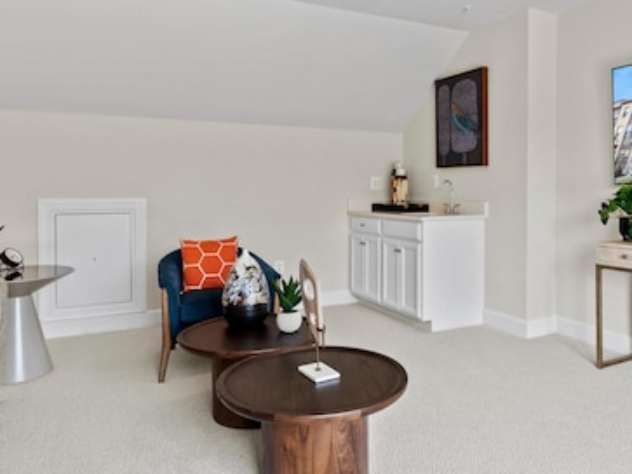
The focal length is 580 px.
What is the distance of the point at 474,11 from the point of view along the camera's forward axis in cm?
393

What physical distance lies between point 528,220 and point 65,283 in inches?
132

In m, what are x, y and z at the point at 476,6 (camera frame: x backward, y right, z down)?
(-3.81, 1.09, -1.57)

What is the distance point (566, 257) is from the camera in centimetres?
399

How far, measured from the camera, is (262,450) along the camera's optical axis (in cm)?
227

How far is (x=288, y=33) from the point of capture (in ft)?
13.5

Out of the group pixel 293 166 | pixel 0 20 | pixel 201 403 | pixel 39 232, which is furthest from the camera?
pixel 293 166

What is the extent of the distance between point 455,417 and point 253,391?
1.10 m

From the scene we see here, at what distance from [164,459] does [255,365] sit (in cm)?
50

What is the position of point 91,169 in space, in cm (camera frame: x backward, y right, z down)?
(-450, -165, -50)

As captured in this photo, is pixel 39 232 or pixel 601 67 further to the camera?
pixel 39 232

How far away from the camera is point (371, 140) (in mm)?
5408

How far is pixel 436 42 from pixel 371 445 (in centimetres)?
327

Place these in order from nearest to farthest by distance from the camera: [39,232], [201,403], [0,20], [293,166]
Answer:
1. [201,403]
2. [0,20]
3. [39,232]
4. [293,166]

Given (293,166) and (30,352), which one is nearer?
(30,352)

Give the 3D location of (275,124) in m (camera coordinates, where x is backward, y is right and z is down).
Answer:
(-5.04, -0.33, -0.97)

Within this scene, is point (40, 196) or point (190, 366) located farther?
point (40, 196)

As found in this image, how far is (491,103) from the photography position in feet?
14.0

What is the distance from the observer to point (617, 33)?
3505 millimetres

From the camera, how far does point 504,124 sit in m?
4.15

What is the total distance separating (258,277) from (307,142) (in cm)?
227

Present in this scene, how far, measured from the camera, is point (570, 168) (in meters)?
3.90

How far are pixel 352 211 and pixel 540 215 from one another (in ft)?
5.99
